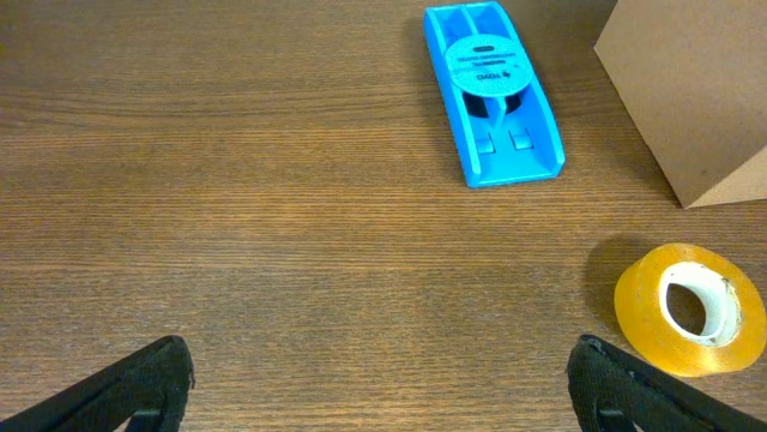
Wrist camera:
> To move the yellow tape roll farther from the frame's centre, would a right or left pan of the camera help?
left
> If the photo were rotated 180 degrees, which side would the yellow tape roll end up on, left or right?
left
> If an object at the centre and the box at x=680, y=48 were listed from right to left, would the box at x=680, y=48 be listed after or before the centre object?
before
